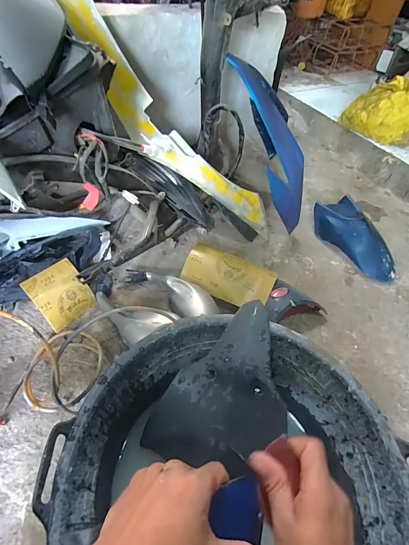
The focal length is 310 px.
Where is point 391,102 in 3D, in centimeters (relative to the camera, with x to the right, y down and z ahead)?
(68.0, -61.9, 113.6)

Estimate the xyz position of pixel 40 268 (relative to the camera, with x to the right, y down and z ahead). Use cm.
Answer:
(-39.3, -0.9, 74.8)

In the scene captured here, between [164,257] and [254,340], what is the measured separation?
1.491ft

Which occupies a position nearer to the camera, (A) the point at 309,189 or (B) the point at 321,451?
(B) the point at 321,451

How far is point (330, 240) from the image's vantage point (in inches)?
38.75

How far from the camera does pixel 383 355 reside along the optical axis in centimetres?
76.2

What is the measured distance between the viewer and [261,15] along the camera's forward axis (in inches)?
36.27

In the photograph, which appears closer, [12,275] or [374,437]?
[374,437]

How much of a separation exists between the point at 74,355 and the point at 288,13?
1.96 meters

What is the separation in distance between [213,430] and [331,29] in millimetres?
2114

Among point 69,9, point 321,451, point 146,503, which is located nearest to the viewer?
point 146,503

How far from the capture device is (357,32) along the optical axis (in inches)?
64.40

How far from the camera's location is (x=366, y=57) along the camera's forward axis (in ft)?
5.98

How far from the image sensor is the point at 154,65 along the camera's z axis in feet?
2.87

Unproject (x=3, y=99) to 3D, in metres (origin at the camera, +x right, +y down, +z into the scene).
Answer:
(-0.257, -0.221, 0.400)

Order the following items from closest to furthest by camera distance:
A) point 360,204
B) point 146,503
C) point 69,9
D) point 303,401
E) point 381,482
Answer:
1. point 146,503
2. point 381,482
3. point 303,401
4. point 69,9
5. point 360,204

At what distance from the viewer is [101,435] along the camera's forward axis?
18.81 inches

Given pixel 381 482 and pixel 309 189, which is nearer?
pixel 381 482

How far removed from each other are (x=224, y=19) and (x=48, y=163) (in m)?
0.51

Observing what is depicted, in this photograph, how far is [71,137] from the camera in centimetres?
53.0

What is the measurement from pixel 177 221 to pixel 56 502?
607 millimetres

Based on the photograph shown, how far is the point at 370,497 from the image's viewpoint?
438 millimetres

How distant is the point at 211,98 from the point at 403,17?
179.2cm
